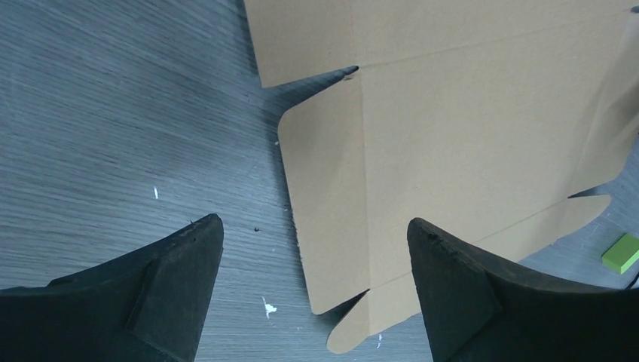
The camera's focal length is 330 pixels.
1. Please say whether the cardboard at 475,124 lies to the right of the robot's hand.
yes
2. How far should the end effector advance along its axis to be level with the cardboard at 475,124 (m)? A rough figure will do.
0.11 meters
